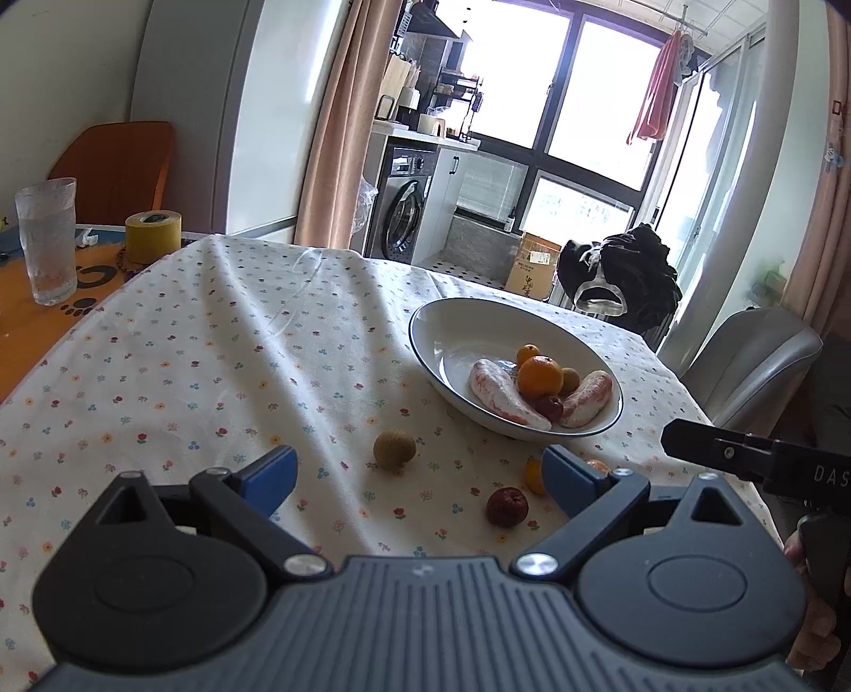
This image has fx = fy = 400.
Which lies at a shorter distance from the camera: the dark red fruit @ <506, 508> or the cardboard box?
dark red fruit
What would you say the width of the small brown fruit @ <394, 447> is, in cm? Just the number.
2.7
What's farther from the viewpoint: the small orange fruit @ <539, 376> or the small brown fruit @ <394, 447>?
small orange fruit
